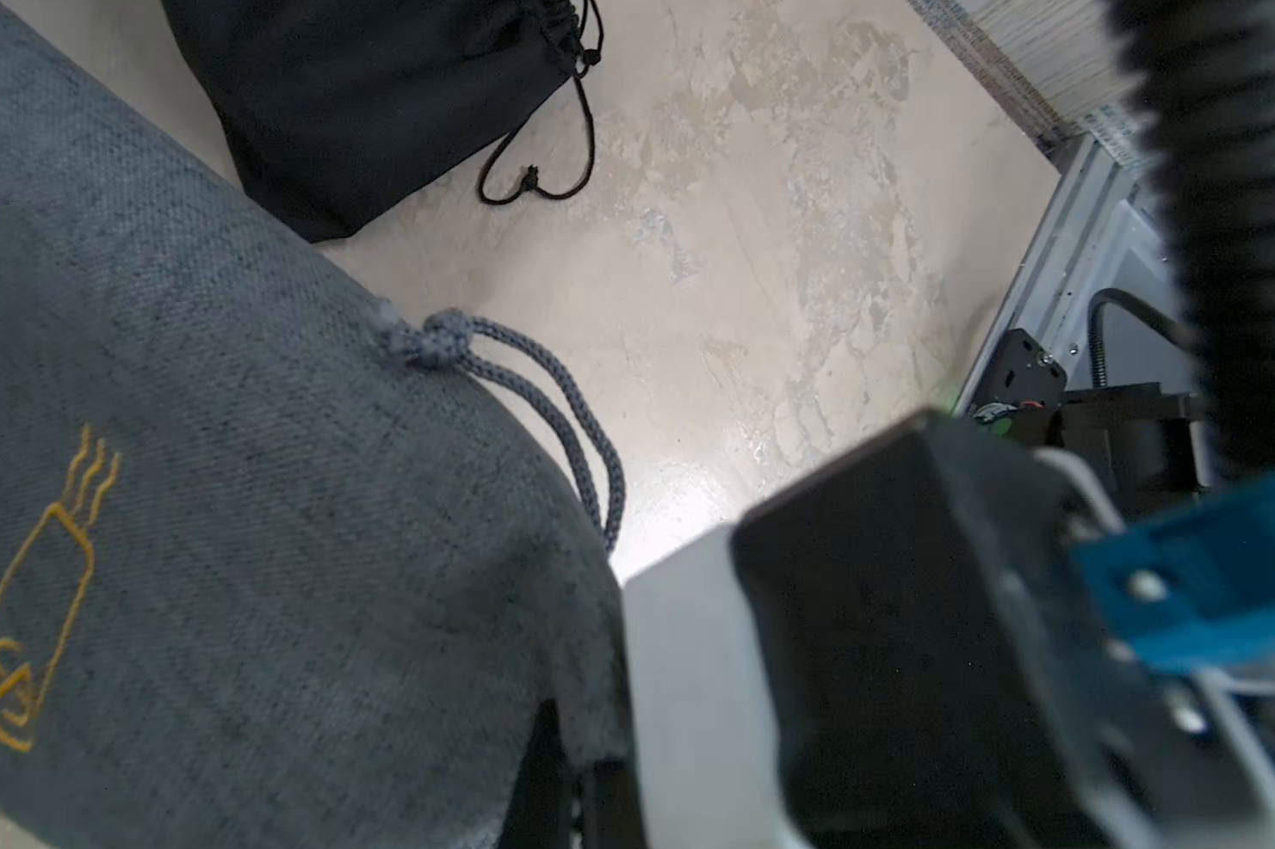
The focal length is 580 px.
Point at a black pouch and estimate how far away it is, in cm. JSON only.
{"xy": [380, 33], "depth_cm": 29.4}
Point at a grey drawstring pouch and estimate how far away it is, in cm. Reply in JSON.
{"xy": [195, 567], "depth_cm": 11.8}
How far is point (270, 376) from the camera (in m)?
0.108
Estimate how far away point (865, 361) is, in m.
0.451
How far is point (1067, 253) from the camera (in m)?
0.513
